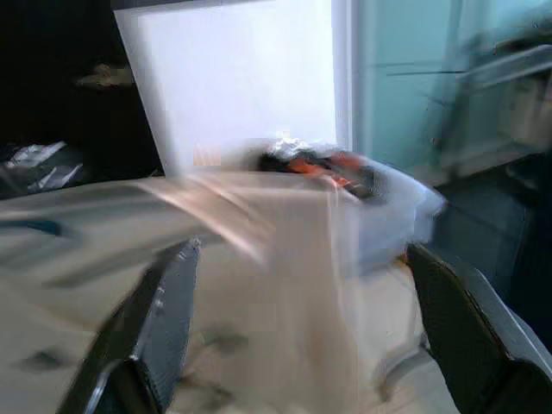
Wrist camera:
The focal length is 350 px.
Prompt: what depth is the spot at pixel (380, 402) at
A: 0.921 m
B: 0.548 m
C: 2.605 m
D: 1.549 m
Response: A

Prompt: Can you tell how far the spot at pixel (422, 273) is from the camera?
A: 0.288 m
B: 0.169 m
C: 0.099 m
Response: C

Prompt: Which one is deeper in the image, the spot at pixel (13, 166) or the spot at pixel (472, 325)?
A: the spot at pixel (13, 166)
B: the spot at pixel (472, 325)
Response: A

Prompt: How far is the spot at pixel (489, 328) from the spot at pixel (380, 402)?
A: 0.689 m
B: 1.019 m
Response: B

Prompt: Camera-to-spot at pixel (139, 374) range?
A: 0.036 m
B: 0.127 m
C: 0.068 m
D: 0.237 m
Response: C

Prompt: Work out how far the spot at pixel (477, 309) is from the camera's viewpoint.
A: 0.150 m
B: 0.074 m
C: 0.306 m
D: 0.624 m
Response: B

Prompt: How far is the spot at pixel (489, 328) from where the picture was taken?
A: 0.033 m
B: 0.070 m
Response: B

